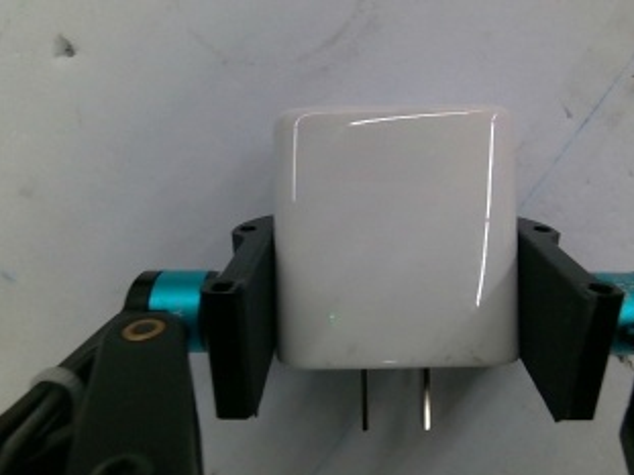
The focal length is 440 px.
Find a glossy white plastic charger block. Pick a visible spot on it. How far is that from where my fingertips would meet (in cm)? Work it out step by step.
Where the fingertips would meet: at (388, 274), depth ≈ 11.4 cm
Glossy white plastic charger block: at (396, 206), depth ≈ 7.8 cm
Forward = object depth − fingertip depth = 7.8 − 11.4 = -3.6 cm
Right of the fingertips ≈ -0.2 cm
Down from the fingertips ≈ -1.4 cm
Straight-line distance = √(forward² + right² + down²) = √((-3.6)² + (-0.2)² + (-1.4)²) = 3.9 cm
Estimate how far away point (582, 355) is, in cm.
6.6
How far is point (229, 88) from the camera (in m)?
0.111
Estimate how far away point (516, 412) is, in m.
0.107
